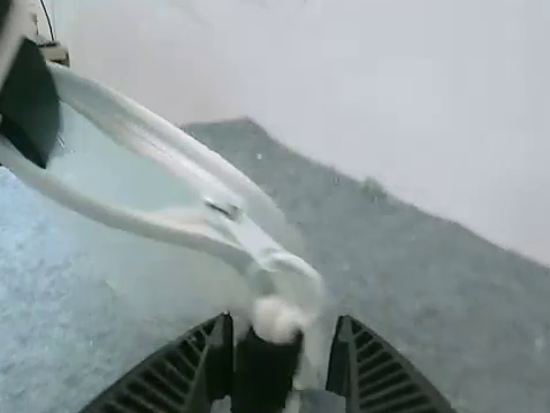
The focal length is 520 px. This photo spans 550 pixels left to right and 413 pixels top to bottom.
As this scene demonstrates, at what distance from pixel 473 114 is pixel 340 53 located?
160mm

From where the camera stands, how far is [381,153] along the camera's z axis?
20.39 inches

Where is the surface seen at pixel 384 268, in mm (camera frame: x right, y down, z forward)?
(81, 46, 378)

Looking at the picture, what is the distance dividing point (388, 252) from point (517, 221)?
112 millimetres

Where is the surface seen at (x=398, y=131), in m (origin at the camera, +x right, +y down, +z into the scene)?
(0.119, -0.072, 0.500)

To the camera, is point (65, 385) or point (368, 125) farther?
point (368, 125)

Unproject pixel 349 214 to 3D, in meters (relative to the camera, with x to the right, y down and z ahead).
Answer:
(0.063, 0.007, 0.441)

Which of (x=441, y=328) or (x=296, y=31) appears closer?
(x=441, y=328)

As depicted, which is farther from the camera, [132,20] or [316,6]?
[132,20]

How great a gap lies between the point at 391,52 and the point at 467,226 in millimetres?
177

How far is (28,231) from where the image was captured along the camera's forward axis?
0.403 meters

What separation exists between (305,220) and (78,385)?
217mm

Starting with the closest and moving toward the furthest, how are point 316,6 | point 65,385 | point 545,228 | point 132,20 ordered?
point 65,385
point 545,228
point 316,6
point 132,20

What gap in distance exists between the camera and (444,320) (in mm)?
334

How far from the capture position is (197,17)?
723mm

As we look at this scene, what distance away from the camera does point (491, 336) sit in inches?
12.75

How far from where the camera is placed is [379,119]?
518mm

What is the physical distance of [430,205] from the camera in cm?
46.1

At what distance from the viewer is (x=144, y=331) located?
31.8 centimetres

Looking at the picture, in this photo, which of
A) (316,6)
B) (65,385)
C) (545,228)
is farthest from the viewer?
(316,6)

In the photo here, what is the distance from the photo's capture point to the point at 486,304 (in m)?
0.348

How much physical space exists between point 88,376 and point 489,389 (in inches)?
8.88

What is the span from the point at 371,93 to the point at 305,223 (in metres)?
0.171
